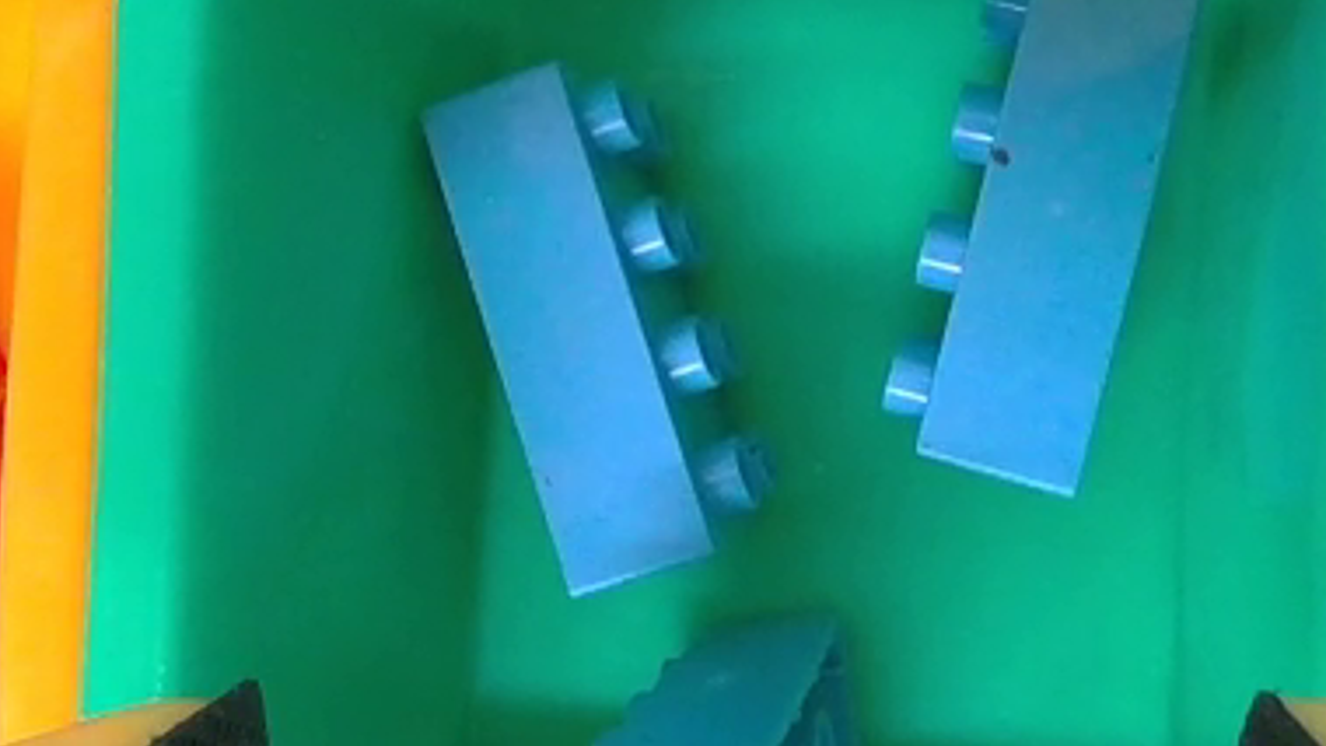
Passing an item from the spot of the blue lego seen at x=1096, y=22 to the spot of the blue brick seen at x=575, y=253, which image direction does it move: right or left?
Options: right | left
left

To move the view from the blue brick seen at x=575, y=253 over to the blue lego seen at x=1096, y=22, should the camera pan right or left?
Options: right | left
right

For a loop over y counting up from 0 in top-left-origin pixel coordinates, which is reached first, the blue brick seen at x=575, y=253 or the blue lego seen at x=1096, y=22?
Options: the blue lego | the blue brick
the blue lego

